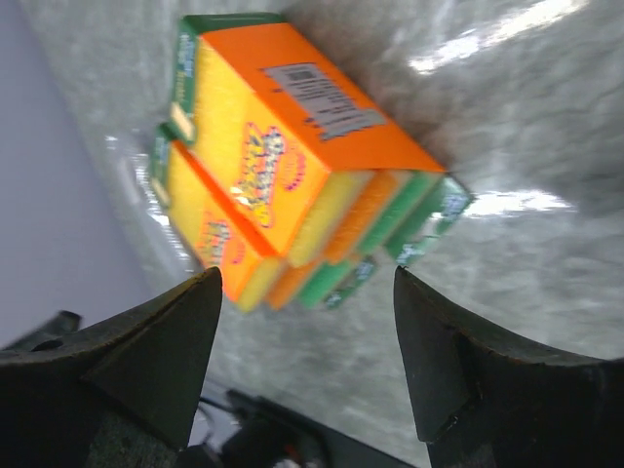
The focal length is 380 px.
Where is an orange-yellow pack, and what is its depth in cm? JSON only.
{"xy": [289, 136], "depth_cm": 16.6}
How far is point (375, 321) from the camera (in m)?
0.280
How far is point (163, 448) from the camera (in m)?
0.095
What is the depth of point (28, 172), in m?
0.559
